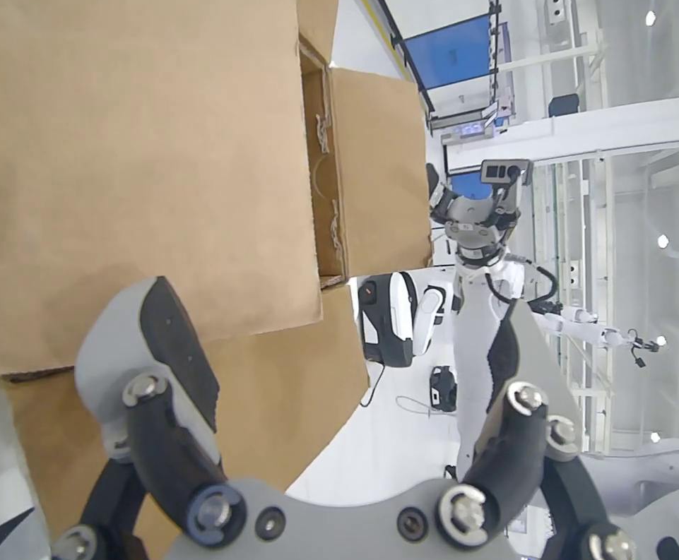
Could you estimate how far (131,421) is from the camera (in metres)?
0.073

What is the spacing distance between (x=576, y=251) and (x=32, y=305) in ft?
23.366

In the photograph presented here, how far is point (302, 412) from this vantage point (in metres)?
0.248

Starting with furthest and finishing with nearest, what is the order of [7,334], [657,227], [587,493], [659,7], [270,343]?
[657,227] → [659,7] → [270,343] → [7,334] → [587,493]

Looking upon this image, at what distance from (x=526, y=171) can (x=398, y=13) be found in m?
3.629

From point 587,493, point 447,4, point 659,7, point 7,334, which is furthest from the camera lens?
point 659,7

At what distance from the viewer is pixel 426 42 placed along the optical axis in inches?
139.19

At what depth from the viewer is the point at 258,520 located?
61 mm

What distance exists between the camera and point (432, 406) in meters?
4.509

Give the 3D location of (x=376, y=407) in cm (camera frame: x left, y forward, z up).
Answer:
(-31.6, 285.0, -108.7)

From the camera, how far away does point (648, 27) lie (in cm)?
413.3

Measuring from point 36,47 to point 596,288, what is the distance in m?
7.082

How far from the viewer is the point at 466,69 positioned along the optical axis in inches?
161.24

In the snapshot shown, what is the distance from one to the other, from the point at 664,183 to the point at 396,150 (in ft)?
21.584

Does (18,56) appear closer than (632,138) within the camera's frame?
Yes

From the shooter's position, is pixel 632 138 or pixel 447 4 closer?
pixel 447 4

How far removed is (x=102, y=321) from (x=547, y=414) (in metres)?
0.115

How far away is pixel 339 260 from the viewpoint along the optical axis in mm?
375

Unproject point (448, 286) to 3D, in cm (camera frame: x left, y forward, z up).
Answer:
(-75.5, 233.4, -4.4)

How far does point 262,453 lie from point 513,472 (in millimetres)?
176

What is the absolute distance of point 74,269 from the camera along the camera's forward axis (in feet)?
0.398

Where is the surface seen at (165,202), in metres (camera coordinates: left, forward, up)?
(0.076, 0.148, 0.034)

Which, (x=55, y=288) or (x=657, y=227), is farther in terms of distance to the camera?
(x=657, y=227)
